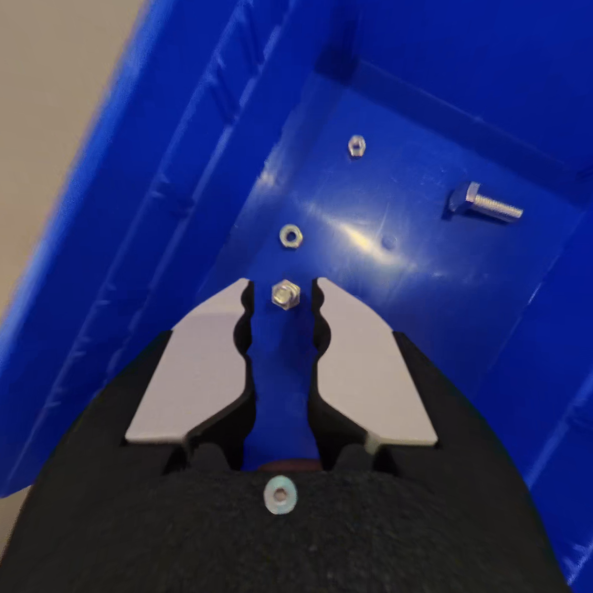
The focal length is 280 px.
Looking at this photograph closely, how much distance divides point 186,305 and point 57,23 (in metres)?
0.203

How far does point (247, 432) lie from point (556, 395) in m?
0.149

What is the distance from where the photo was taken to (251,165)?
0.161 m

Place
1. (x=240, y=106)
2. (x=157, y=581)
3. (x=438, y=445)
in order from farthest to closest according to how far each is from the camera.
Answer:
(x=240, y=106) > (x=438, y=445) > (x=157, y=581)

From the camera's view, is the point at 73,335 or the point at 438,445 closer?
the point at 438,445

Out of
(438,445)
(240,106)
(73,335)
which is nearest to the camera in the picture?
(438,445)

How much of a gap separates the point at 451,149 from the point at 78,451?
0.720 ft

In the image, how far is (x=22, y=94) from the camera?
0.180 m

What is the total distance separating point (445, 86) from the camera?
16.5 centimetres

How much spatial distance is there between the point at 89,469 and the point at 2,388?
0.061 m

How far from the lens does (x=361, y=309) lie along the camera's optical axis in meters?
0.106

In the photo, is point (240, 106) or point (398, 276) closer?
point (240, 106)

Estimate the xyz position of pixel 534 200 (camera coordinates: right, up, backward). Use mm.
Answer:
(142, 57, -174)

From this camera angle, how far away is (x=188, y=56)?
0.091 m

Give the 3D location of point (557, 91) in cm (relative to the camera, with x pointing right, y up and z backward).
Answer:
(12.3, 9.7, -14.1)

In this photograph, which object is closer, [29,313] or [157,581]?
[157,581]

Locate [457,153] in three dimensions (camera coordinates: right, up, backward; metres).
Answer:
(0.096, 0.086, -0.174)

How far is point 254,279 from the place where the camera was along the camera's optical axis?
0.178m

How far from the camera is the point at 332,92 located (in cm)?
17.4

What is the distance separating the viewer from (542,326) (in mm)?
159

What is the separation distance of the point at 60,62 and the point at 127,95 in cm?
17.6

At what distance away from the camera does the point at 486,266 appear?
0.175 metres

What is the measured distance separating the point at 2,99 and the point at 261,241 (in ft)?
0.654
